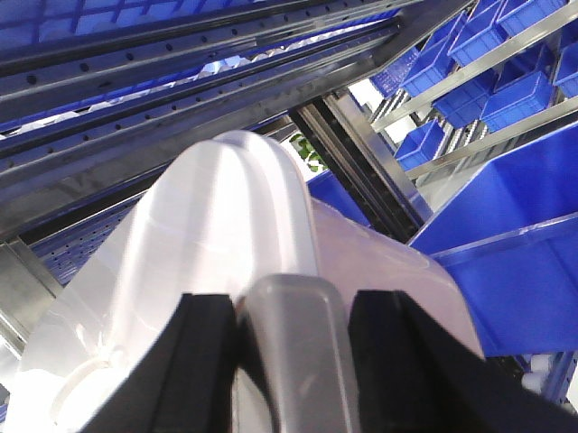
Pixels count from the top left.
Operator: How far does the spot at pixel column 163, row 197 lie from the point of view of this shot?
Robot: It's 15.6 cm away.
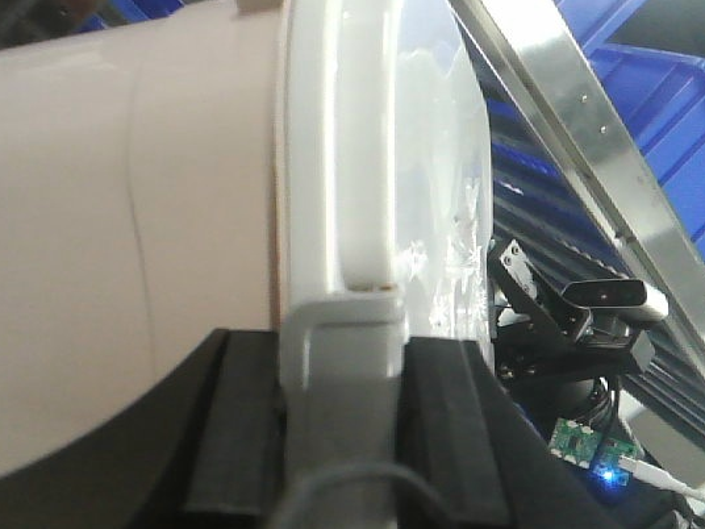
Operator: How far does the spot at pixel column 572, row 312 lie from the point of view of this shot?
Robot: It's 38.1 cm away.
